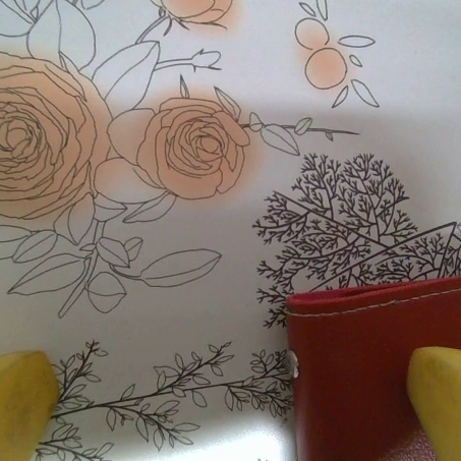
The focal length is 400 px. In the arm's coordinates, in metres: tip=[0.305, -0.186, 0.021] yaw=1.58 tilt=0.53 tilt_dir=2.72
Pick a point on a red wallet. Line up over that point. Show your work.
Red wallet: pixel (354, 337)
Going straight down, the gripper lands at: (232, 351)
Error right in the picture ≈ 0.025 m
Error up in the picture ≈ 0.006 m
Picture right, in the arm's axes = (cos(yaw), sin(yaw)) = (cos(1.58), sin(1.58)) = (-0.009, 1.000)
Picture up, in the arm's axes = (-sin(yaw), cos(yaw)) = (-1.000, -0.009)
Move = error right · picture right + error up · picture up = 0.025 · (-0.009, 1.000) + 0.006 · (-1.000, -0.009) = (-0.006, 0.025) m
Goal = tip + move = (0.305, -0.186) + (-0.006, 0.025) = (0.299, -0.161) m
Distance to move = √((-0.006)² + 0.025²) = 0.026 m
Lined up before the move (within 0.02 m)? 0.026 ≥ 0.02, so no
